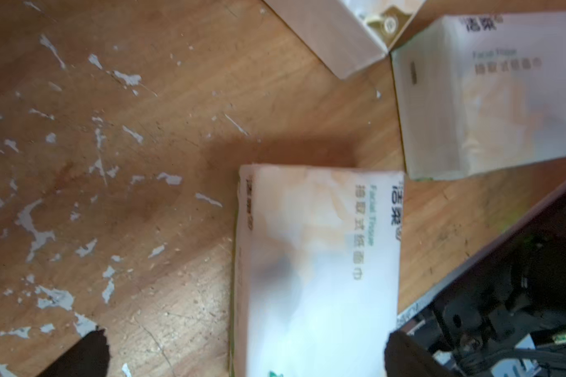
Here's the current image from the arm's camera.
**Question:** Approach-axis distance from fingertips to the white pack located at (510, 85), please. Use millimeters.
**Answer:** The forward offset of the white pack located at (510, 85) from the gripper's fingertips along the gripper's pointing direction is 117mm.

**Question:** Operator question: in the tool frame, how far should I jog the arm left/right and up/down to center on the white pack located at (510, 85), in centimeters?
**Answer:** The in-plane displacement from the gripper axis to the white pack located at (510, 85) amounts to 16.5cm right and 6.2cm up.

